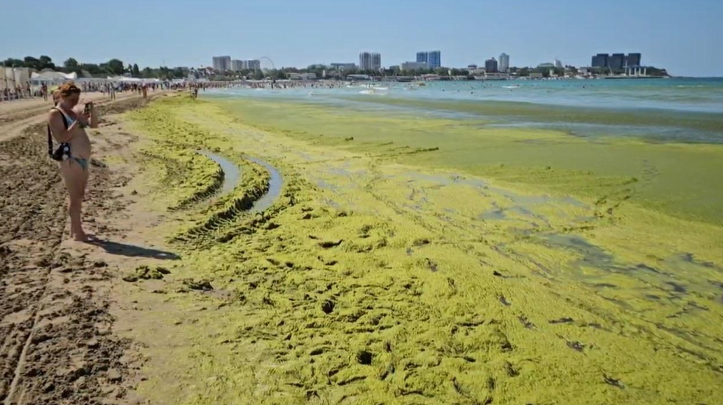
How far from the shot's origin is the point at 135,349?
3.98 m

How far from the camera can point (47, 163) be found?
11.8 metres

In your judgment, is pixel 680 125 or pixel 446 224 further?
pixel 680 125

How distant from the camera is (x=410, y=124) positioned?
24.7 metres

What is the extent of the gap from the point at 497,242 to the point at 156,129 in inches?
718

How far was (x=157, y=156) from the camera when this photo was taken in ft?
46.1

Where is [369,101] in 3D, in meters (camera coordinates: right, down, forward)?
(0.78, -9.47, 51.73)

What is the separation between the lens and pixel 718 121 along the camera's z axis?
2513 cm

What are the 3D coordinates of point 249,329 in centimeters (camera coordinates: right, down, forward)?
(-90, 103, 444)

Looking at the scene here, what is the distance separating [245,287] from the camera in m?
5.38

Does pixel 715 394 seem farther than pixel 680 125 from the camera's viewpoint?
No

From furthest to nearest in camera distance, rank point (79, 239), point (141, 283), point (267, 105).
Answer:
point (267, 105)
point (79, 239)
point (141, 283)

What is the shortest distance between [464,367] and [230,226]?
456 cm

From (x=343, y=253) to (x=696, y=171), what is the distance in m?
9.71

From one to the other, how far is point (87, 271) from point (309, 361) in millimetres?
2793

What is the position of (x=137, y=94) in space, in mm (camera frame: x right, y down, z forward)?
(-28708, -13797, 70455)

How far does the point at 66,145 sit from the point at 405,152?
10.3 metres

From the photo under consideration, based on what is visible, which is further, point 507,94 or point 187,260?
point 507,94

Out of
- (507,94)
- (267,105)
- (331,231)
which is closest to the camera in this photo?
(331,231)

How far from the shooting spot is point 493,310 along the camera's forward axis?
507 centimetres

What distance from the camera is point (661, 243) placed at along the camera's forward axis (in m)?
7.25

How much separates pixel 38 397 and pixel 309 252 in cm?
360

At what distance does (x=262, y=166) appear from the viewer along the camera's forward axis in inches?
518
